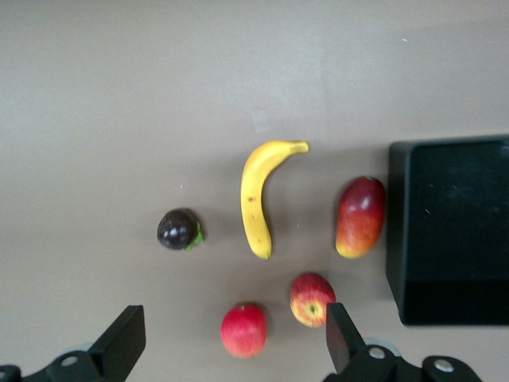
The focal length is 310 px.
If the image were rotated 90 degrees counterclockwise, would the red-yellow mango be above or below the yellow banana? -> Above
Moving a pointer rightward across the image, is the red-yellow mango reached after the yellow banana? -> Yes
